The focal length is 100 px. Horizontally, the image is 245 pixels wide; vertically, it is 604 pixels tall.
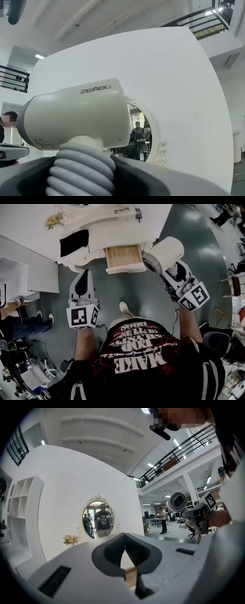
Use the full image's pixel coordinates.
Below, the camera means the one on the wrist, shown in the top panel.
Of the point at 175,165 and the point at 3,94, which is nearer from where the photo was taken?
the point at 175,165

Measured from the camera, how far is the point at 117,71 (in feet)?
3.496

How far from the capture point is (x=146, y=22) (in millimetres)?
4858

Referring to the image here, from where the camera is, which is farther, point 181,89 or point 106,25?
point 106,25

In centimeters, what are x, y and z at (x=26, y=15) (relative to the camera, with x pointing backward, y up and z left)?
(-263.9, 385.7, 374.1)

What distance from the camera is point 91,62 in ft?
4.164

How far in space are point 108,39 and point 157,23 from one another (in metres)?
5.238

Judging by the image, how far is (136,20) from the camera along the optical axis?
470.6cm

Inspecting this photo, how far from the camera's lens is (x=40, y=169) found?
5.3cm

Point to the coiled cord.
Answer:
(81, 181)

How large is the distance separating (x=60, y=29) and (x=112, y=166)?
5.764m

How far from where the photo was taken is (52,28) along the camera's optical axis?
3658 millimetres

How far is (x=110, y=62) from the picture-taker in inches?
44.67

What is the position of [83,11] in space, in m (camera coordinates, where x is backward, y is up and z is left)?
(-3.529, 3.651, 1.297)

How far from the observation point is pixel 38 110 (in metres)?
0.080

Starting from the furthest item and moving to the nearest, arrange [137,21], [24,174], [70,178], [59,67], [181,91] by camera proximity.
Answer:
[137,21] → [59,67] → [181,91] → [70,178] → [24,174]

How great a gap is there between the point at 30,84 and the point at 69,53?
6.487ft

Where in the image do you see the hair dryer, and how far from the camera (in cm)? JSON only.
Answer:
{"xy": [77, 113], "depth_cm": 8.7}

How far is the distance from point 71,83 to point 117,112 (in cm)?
144.1
